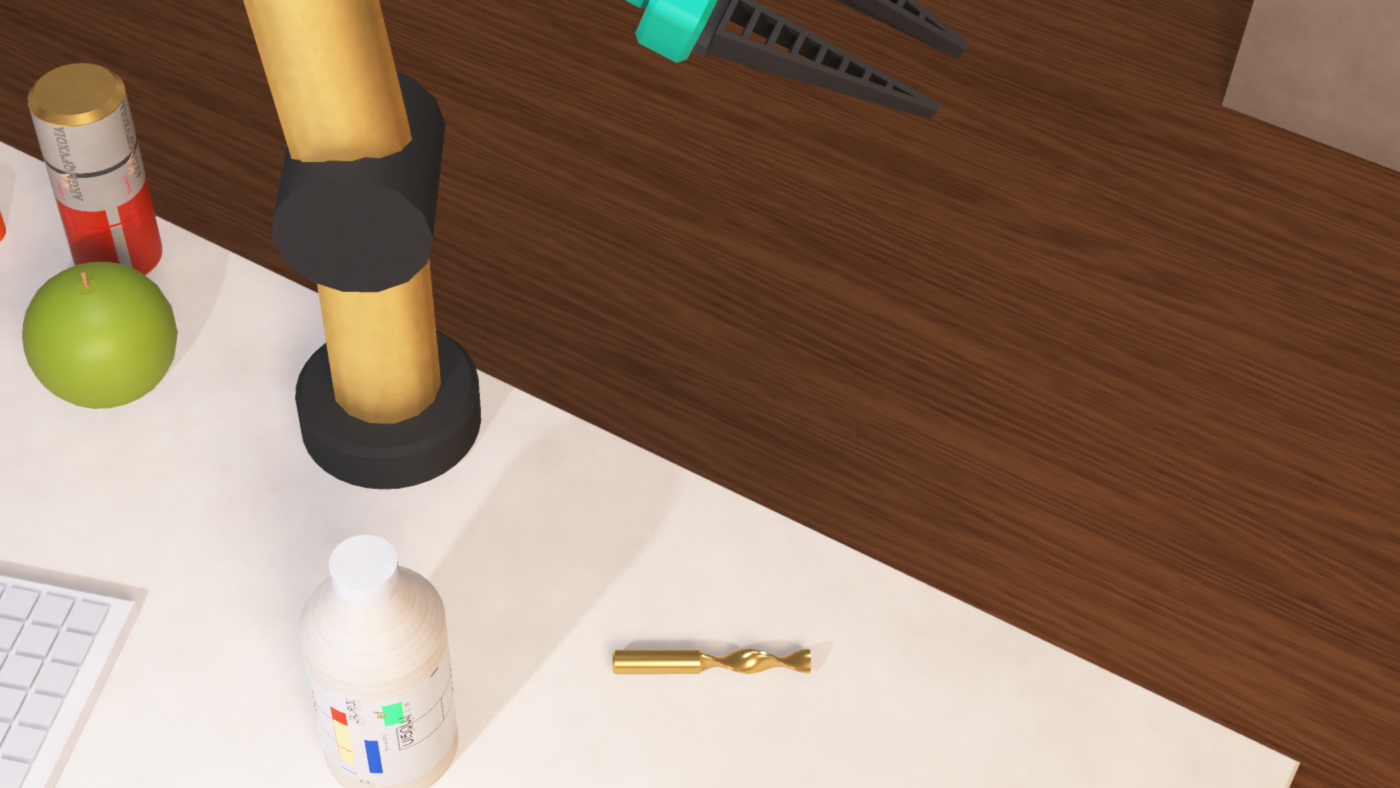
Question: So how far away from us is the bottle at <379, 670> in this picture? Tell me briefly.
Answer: It's roughly 87.9 centimetres from the lens.

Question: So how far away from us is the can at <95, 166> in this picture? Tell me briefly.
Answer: It's roughly 110.6 centimetres from the lens.

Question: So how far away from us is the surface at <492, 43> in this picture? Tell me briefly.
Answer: It's roughly 264.5 centimetres from the lens.

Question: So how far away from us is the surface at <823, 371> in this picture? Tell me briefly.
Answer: It's roughly 227.2 centimetres from the lens.

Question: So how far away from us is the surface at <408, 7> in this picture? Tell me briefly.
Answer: It's roughly 268.9 centimetres from the lens.

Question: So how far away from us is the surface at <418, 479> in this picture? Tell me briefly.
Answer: It's roughly 108.1 centimetres from the lens.

